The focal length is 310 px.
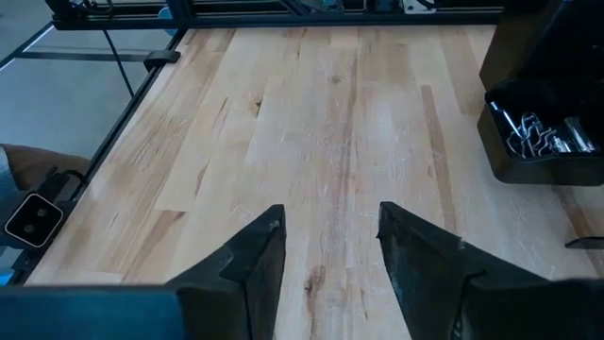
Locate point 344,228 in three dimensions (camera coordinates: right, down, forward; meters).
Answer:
(0.044, 0.059, 0.305)

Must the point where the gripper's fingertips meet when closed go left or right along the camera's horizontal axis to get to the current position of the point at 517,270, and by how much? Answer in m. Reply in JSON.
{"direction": "right", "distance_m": 0.033}

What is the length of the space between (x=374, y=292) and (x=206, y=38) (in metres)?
0.501

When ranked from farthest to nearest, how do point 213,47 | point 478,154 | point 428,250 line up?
1. point 213,47
2. point 478,154
3. point 428,250

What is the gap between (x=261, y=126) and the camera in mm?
402

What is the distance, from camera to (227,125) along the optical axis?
40.9 cm

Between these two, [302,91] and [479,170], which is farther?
[302,91]

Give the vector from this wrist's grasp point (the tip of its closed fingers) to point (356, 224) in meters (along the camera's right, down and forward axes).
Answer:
(0.044, 0.037, 0.197)

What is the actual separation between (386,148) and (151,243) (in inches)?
10.91

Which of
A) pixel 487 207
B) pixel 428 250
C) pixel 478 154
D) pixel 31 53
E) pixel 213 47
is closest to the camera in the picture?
pixel 428 250

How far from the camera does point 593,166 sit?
0.837 ft

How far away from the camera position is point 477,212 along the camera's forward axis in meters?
0.302

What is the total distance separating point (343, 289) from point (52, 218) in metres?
0.309

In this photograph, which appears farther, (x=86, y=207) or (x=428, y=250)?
(x=86, y=207)

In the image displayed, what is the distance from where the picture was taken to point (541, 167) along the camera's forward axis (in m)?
0.259

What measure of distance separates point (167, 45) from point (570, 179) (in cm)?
65.3

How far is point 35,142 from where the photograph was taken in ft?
4.782

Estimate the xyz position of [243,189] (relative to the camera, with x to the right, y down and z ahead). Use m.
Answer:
(-0.064, 0.023, 0.344)

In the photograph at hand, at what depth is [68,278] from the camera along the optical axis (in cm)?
29.7

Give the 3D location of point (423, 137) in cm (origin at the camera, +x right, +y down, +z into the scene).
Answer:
(14.7, -3.7, 36.7)

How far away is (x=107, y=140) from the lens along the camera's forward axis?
0.409 m

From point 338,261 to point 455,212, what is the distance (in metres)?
0.128

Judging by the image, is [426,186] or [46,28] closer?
[426,186]

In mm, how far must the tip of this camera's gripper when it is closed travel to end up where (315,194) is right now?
223

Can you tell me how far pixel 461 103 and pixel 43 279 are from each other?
50.9 centimetres

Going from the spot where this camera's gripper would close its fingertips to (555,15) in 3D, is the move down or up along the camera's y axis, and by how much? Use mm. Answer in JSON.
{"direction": "up", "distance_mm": 147}

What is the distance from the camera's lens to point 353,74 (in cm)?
45.2
